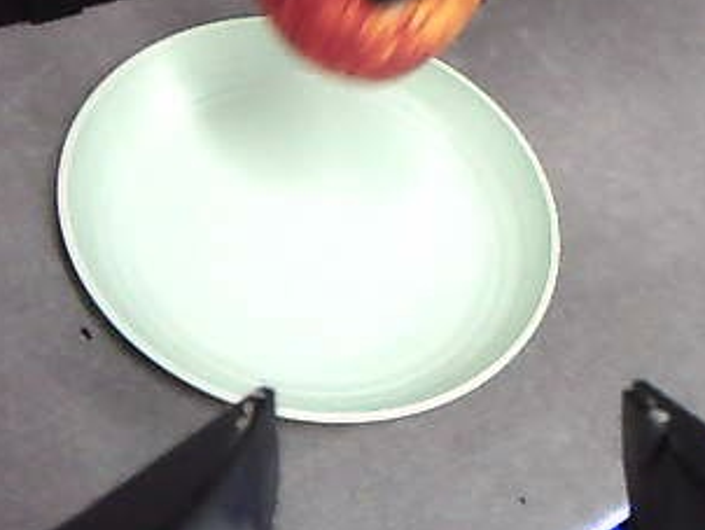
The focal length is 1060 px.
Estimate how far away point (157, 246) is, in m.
0.41
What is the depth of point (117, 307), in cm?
37.9
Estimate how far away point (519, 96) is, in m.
0.52
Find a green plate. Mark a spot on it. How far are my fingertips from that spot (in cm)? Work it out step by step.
Where the fingertips would meet: at (451, 420), depth ≈ 13.3 cm
Green plate: at (285, 227), depth ≈ 43.4 cm
Ahead = object depth − fingertip depth = 43.4 − 13.3 = 30.1 cm
Right of the fingertips ≈ -6.8 cm
Down from the fingertips ≈ -1.8 cm
Total distance = √(ahead² + right² + down²) = √(30.1² + (-6.8)² + (-1.8)²) = 30.9 cm
